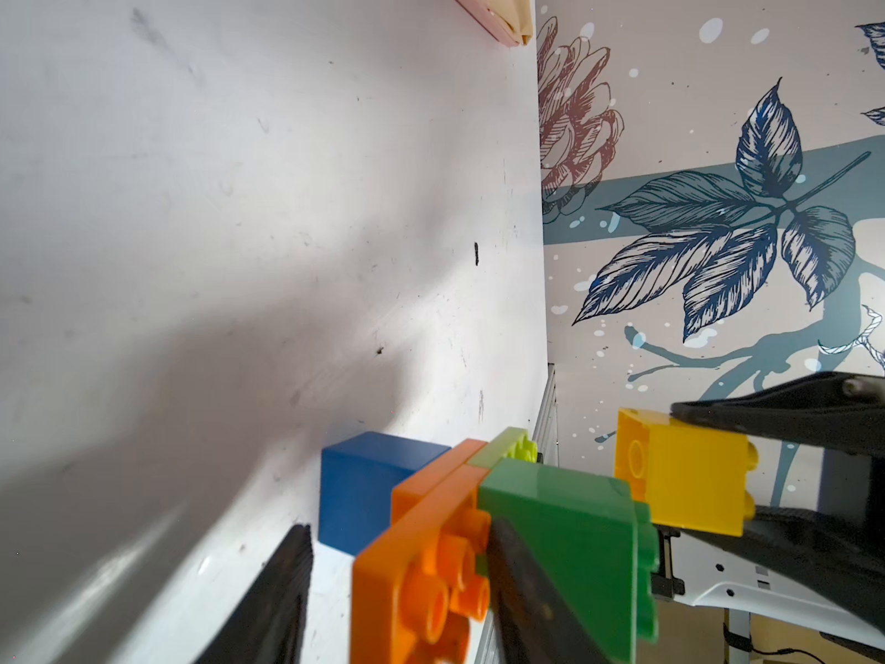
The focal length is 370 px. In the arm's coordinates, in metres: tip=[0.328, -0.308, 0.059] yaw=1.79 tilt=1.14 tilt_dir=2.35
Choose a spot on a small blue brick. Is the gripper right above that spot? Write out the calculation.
Small blue brick: at (366, 464)
Going straight down, the gripper lands at: (396, 535)
Offset right in the image ~ 0.024 m (measured parallel to the ground, though from here the point appears left of the landing spot)
Offset up in the image ~ 0.007 m
Image right, in the arm's axes = (cos(yaw), sin(yaw)) = (cos(1.79), sin(1.79)) = (-0.217, 0.976)
Image up, in the arm's axes = (-sin(yaw), cos(yaw)) = (-0.976, -0.217)
Move = offset right * image right + offset up * image up = 0.024 * (-0.217, 0.976) + 0.007 * (-0.976, -0.217) = (-0.012, 0.022) m
Goal = tip + move = (0.328, -0.308) + (-0.012, 0.022) = (0.316, -0.286) m
Distance to move = sqrt((-0.012)**2 + 0.022**2) = 0.025 m
Lined up (within 0.02 m)? 0.025 >= 0.02, so no
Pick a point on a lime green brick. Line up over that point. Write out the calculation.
Lime green brick: at (510, 446)
Going straight down, the gripper lands at: (396, 535)
Offset right in the image ~ 0.065 m
Offset up in the image ~ 0.008 m
Image right, in the arm's axes = (cos(yaw), sin(yaw)) = (cos(1.79), sin(1.79)) = (-0.217, 0.976)
Image up, in the arm's axes = (-sin(yaw), cos(yaw)) = (-0.976, -0.217)
Move = offset right * image right + offset up * image up = 0.065 * (-0.217, 0.976) + 0.008 * (-0.976, -0.217) = (-0.022, 0.062) m
Goal = tip + move = (0.328, -0.308) + (-0.022, 0.062) = (0.306, -0.246) m
Distance to move = sqrt((-0.022)**2 + 0.062**2) = 0.066 m
Lined up before moving (within 0.02 m)? 0.066 >= 0.02, so no
